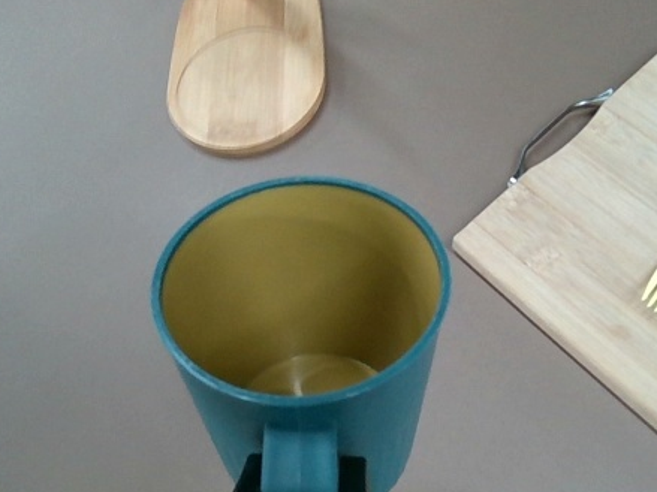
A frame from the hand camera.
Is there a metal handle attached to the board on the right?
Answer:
Yes, the board on the right has a metal handle.
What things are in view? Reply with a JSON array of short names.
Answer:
["blue mug", "wooden cutting board with metal handle", "wooden piece with rounded end", "gold fork", "gripper"]
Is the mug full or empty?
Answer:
It looks empty.
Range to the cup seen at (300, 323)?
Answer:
225 millimetres
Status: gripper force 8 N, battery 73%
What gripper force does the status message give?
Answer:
8 N
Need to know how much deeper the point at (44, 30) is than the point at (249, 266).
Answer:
389 millimetres
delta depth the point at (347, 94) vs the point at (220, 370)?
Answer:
291 millimetres
